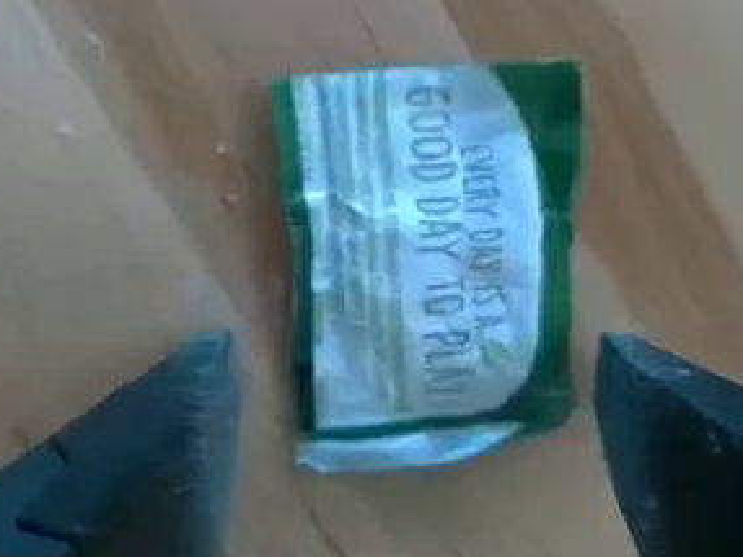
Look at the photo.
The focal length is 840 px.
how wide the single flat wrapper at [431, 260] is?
about 1.4 inches
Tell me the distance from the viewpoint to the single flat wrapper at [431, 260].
about 4.3 inches
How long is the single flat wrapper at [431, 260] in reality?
about 2.0 inches
